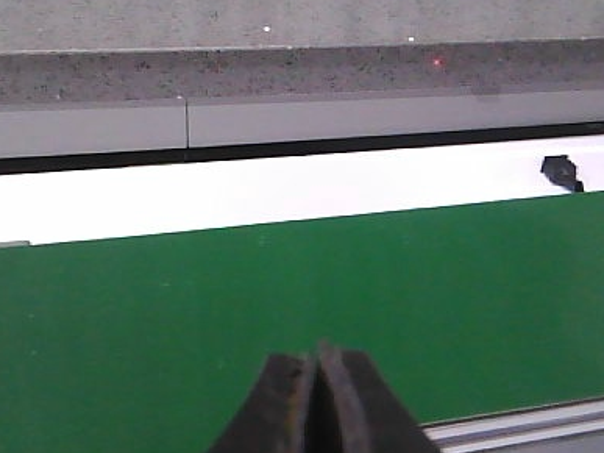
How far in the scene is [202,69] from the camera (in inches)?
22.33

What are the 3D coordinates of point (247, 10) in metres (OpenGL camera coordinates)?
(-0.044, 0.175, -0.625)

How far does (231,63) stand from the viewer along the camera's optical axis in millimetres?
570

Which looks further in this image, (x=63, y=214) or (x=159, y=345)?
(x=63, y=214)

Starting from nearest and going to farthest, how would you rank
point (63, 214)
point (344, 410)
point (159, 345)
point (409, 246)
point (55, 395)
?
point (344, 410) < point (55, 395) < point (159, 345) < point (409, 246) < point (63, 214)

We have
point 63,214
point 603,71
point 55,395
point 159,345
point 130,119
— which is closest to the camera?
point 55,395

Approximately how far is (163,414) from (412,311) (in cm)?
13.5

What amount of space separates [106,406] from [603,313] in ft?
0.81

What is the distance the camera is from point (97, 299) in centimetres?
38.0

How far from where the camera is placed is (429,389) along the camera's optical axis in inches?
13.58

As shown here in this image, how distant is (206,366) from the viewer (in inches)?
13.73

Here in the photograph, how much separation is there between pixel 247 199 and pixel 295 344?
0.759 feet

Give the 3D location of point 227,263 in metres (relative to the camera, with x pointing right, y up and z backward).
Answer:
(-0.040, -0.019, -0.408)

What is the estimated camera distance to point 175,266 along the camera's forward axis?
1.326 feet

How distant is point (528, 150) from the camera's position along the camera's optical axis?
66.8 centimetres

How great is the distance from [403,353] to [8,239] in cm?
29.4

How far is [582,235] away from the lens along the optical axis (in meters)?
0.45

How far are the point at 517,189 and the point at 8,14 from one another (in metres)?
0.41

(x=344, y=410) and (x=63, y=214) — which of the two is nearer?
(x=344, y=410)

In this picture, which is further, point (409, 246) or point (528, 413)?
point (409, 246)

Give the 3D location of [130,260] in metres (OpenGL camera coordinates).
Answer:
(-0.090, -0.018, -0.405)

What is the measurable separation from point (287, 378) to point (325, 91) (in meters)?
0.51

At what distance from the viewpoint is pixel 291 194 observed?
0.59 meters
